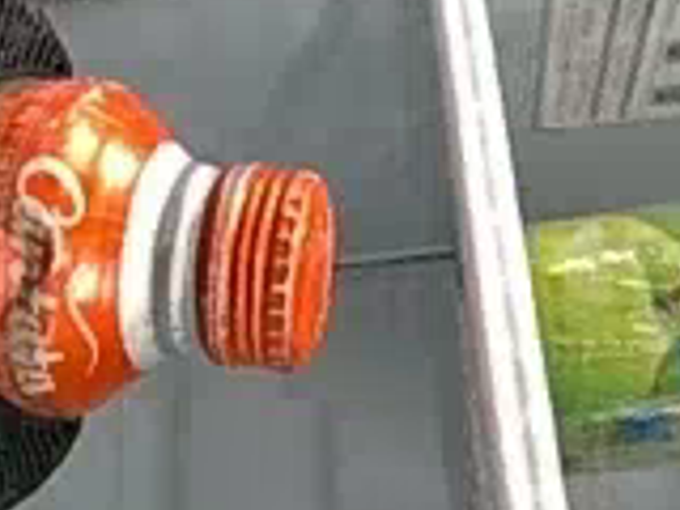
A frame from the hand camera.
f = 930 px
Q: depth of pixel column 529, row 10
In mm, please. Use a full sentence.
A: The depth of pixel column 529, row 10 is 361 millimetres.
Q: depth of pixel column 622, row 367
In mm, please. Use a full sentence.
A: The depth of pixel column 622, row 367 is 237 millimetres.
Q: depth of pixel column 444, row 435
In mm, please. Use a full sentence.
A: The depth of pixel column 444, row 435 is 565 millimetres.
